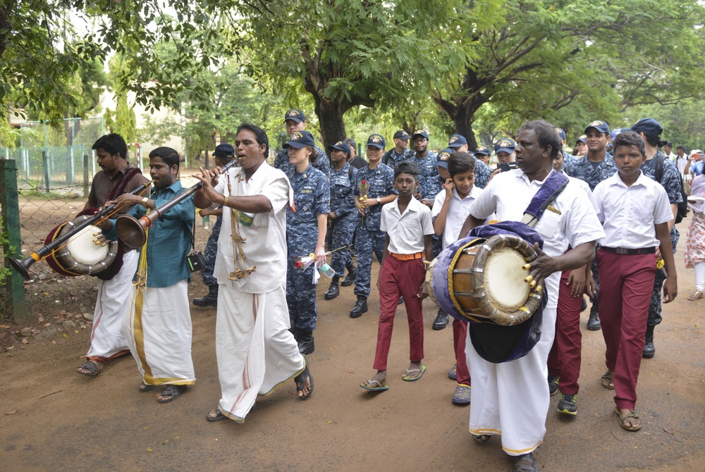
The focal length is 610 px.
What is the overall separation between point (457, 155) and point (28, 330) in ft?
14.9

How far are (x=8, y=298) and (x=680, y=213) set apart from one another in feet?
21.7

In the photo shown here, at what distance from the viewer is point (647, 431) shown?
420cm

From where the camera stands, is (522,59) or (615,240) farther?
(522,59)

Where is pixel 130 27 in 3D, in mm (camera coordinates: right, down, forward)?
(-2785, -2617, 7617)

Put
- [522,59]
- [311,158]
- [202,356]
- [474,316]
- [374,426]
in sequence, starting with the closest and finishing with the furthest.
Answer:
1. [474,316]
2. [374,426]
3. [202,356]
4. [311,158]
5. [522,59]

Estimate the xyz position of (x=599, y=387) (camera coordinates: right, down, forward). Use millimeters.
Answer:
(2028, 1241, 4977)

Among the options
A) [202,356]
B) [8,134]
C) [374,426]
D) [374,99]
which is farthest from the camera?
[8,134]

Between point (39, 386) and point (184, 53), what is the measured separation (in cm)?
456

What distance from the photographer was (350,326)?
6.82 meters

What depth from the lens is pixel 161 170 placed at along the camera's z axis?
482cm

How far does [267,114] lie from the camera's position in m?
30.2

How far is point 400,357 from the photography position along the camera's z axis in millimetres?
5730

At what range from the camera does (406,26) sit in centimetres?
988

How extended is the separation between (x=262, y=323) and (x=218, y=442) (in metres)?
0.87

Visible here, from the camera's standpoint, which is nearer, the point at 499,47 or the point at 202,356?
the point at 202,356

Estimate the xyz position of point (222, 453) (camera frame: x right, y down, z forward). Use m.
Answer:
(-0.86, 1.43, 3.99)

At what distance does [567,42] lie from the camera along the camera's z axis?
16.5 m

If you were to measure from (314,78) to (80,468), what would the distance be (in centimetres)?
776

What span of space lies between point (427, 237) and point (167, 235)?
220 centimetres

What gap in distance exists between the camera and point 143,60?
7234 mm

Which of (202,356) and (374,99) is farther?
(374,99)

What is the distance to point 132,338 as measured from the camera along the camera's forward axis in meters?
4.82
